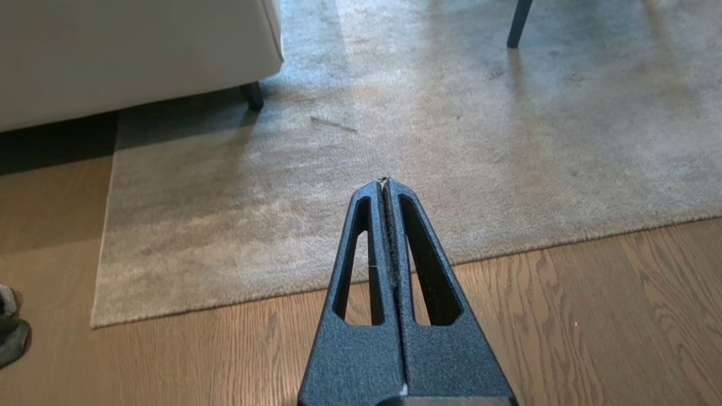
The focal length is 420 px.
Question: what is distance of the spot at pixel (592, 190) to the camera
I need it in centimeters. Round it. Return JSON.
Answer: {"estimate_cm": 80}

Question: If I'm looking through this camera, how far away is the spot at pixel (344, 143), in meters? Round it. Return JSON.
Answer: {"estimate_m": 0.90}

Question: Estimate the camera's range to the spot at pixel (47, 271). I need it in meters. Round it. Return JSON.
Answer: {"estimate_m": 0.82}

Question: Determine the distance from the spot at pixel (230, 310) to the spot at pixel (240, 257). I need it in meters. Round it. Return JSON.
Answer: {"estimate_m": 0.10}

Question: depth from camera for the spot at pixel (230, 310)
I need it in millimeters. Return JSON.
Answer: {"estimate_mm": 751}

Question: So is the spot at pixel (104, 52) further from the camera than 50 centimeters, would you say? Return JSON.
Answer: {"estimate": true}

